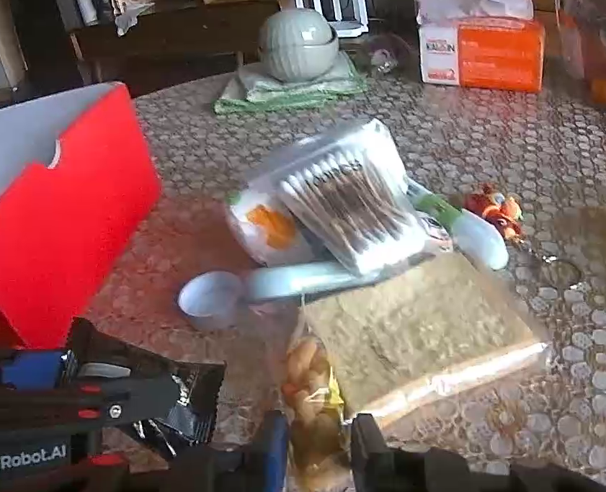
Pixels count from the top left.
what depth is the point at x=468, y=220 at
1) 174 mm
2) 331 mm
2) 331 mm
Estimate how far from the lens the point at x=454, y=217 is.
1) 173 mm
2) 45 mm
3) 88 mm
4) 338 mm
4) 338 mm
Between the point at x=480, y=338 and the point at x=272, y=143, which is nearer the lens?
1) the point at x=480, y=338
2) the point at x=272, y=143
1) the point at x=480, y=338
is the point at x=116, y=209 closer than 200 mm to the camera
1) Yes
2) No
2) No
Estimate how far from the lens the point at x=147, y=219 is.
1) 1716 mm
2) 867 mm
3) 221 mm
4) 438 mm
4) 438 mm
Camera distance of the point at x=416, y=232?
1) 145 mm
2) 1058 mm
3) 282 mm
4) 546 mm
3) 282 mm
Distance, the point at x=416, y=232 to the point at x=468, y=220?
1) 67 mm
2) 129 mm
1) 67 mm
